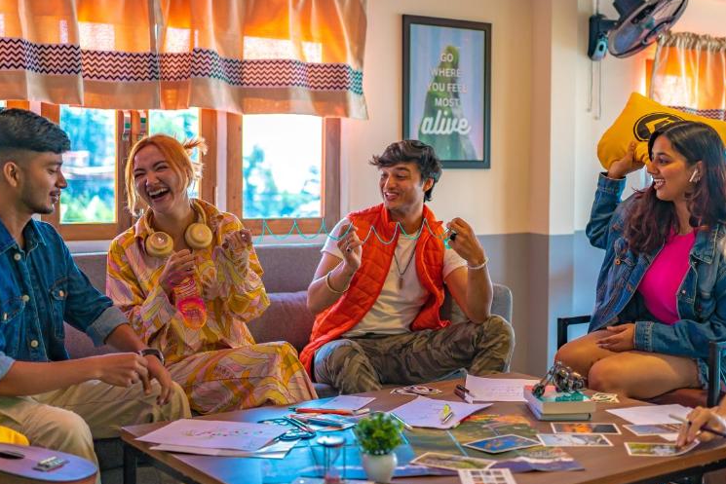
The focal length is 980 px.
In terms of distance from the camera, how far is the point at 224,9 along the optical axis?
13.5 feet

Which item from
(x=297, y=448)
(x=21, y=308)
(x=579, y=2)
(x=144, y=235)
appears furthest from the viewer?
(x=579, y=2)

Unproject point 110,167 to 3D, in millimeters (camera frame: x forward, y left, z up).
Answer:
(4107, 1049, 309)

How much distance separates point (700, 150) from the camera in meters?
3.25

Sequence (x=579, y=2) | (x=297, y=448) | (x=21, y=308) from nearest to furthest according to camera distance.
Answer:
(x=297, y=448), (x=21, y=308), (x=579, y=2)

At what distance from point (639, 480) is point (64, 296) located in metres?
1.61

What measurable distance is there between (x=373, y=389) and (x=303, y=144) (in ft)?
5.42

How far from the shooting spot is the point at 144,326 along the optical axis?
295cm

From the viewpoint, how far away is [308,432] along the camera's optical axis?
2.25 metres

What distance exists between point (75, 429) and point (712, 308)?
204 cm

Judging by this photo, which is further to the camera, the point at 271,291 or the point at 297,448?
the point at 271,291

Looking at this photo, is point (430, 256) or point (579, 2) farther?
point (579, 2)

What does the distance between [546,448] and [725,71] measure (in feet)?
14.3

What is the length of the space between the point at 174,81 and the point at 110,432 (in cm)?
173

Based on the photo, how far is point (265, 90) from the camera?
4241mm

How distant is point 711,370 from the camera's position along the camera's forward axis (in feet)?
9.54

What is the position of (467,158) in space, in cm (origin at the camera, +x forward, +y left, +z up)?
(500, -54, 43)

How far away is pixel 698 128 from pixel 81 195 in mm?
2427

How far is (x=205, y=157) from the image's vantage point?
14.1 feet

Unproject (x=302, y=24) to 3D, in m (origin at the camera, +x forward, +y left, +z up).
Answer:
(4.33, 0.27, 0.97)

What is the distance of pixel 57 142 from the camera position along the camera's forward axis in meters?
2.57

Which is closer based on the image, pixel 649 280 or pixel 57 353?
pixel 57 353

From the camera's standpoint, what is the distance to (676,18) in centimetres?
513
